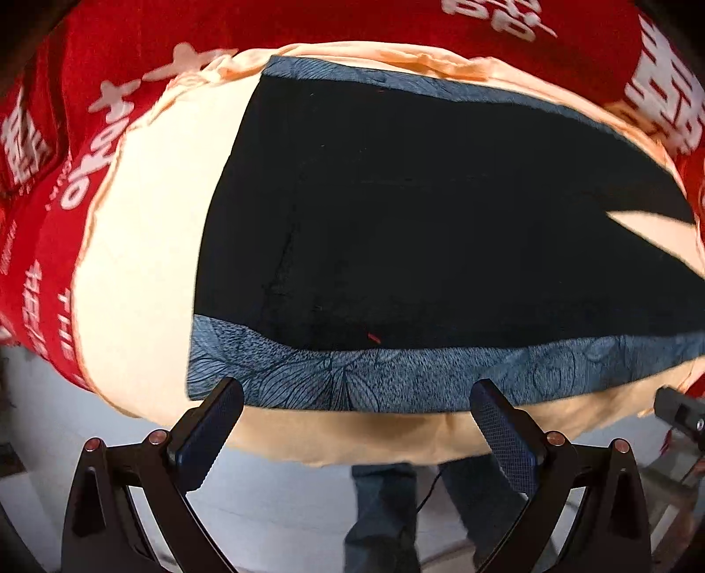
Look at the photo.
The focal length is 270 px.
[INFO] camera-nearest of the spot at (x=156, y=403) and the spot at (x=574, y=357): spot at (x=574, y=357)
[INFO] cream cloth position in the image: (x=141, y=265)
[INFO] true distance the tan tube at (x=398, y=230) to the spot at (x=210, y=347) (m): no tan tube in view
